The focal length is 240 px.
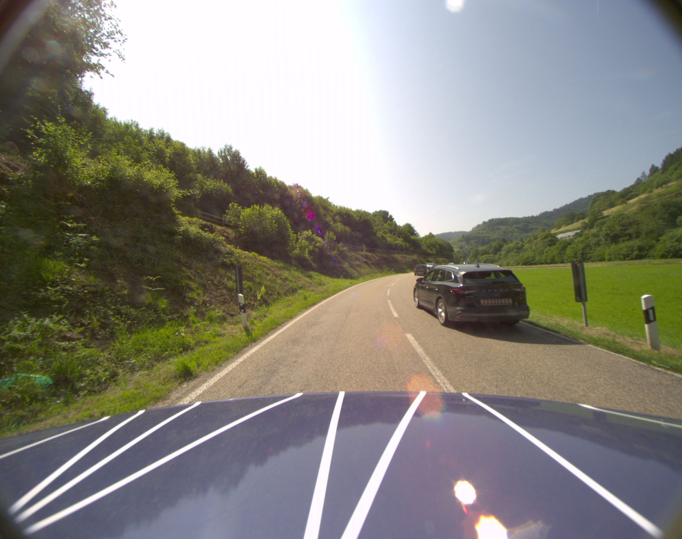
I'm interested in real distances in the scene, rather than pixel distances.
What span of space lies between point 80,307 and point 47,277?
0.71 metres

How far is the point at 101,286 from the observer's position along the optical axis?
4968mm

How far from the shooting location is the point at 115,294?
5049 mm

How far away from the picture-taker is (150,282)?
6.17 m

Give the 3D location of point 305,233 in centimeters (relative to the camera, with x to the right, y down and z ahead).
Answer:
(-469, -498, 3044)

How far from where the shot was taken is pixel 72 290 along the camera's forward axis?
14.4 ft

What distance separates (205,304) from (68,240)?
3.12m

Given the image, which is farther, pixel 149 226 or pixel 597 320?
pixel 597 320

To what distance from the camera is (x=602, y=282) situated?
28436 mm

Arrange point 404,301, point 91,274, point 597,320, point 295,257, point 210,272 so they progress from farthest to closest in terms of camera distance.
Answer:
point 295,257 → point 597,320 → point 404,301 → point 210,272 → point 91,274

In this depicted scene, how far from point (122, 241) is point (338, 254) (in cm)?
2748

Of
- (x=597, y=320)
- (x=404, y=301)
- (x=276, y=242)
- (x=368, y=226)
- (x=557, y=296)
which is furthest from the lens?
(x=368, y=226)

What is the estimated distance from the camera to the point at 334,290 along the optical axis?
16.3 m

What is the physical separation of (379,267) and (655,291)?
2903cm

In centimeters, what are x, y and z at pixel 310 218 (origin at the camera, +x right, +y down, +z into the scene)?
(-527, -898, 3973)

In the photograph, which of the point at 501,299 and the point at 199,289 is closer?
the point at 501,299

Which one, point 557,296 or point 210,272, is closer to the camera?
point 557,296

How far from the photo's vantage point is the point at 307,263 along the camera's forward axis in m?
24.2

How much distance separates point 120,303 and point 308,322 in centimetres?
455

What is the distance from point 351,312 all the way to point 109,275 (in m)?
6.86

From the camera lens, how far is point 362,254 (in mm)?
41458

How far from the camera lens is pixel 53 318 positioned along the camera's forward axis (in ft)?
12.7

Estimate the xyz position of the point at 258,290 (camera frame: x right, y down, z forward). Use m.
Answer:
(-3.45, 0.76, 9.84)
